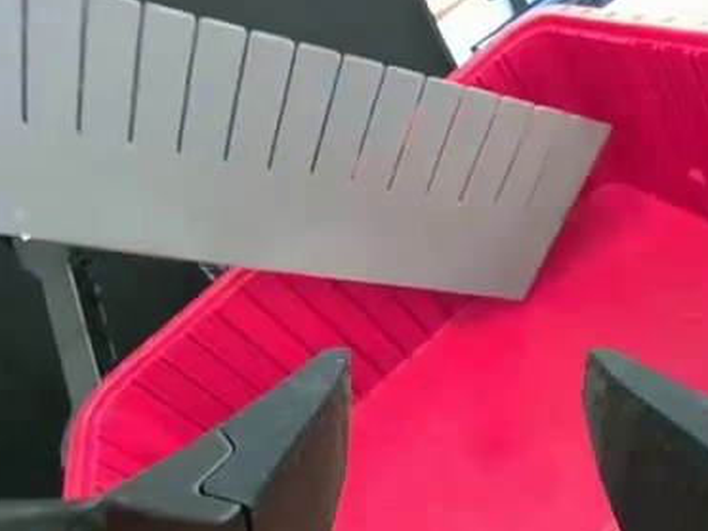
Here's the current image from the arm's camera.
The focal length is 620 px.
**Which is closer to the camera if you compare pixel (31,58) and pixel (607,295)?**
pixel (31,58)

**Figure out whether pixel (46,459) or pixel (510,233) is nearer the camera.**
pixel (510,233)

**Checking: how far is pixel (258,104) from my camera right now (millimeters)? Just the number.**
409

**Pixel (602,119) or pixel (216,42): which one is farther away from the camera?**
pixel (602,119)

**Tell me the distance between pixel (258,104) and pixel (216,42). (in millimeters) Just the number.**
44

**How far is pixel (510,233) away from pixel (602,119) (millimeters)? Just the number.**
161

